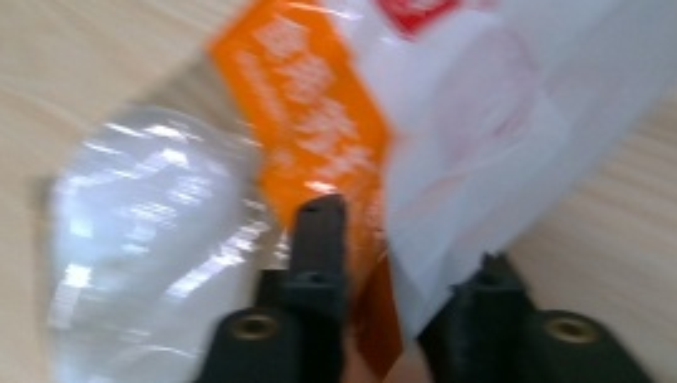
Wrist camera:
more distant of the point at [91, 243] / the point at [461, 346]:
The point at [91, 243].
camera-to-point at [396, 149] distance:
12.1 cm.
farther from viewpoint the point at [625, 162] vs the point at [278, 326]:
The point at [625, 162].
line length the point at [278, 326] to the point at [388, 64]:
9.3 cm.
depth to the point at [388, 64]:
14.5 cm.
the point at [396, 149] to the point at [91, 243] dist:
9.7 cm.
